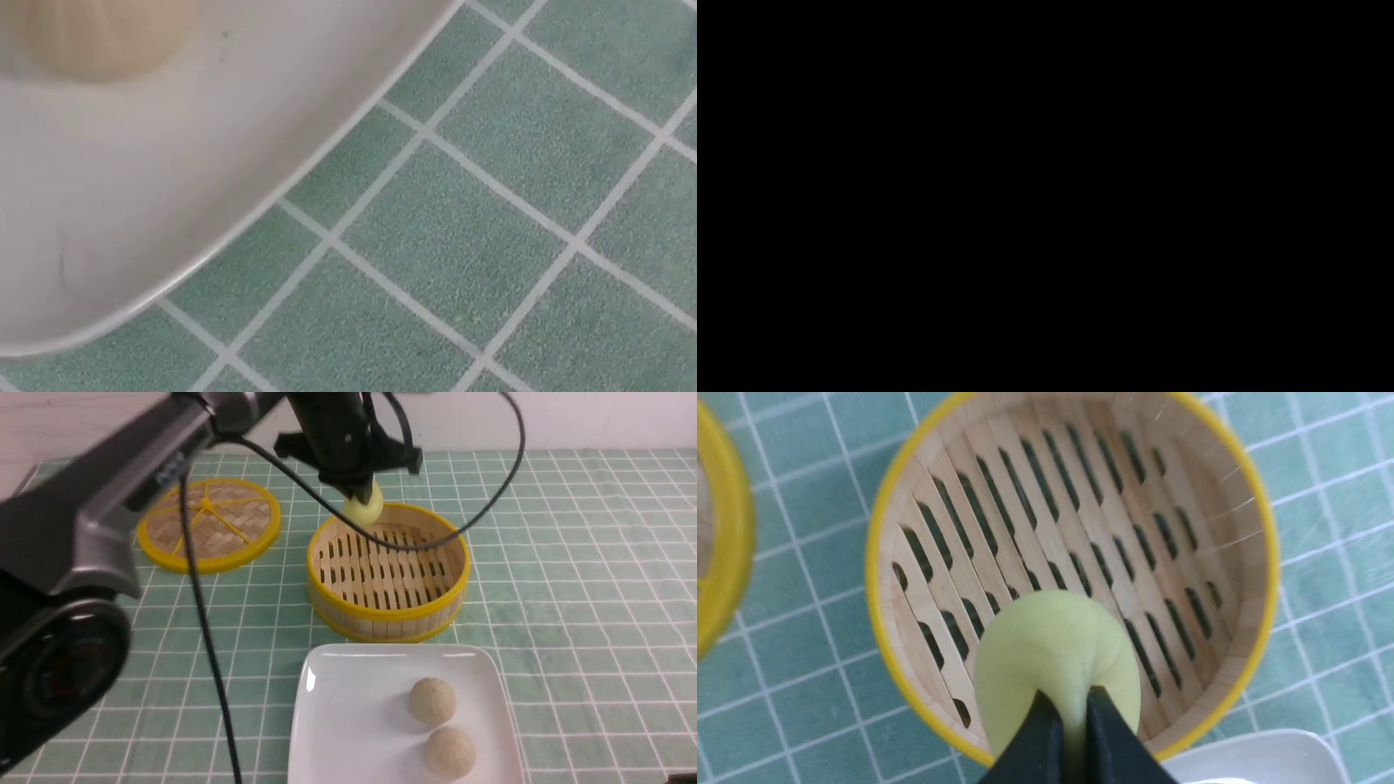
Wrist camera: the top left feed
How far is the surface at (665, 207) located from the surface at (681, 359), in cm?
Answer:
4cm.
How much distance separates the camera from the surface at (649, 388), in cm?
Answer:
28cm.
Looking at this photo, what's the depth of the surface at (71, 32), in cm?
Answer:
27cm.
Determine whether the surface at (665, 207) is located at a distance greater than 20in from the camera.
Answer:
No.
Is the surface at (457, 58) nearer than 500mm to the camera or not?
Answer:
Yes.
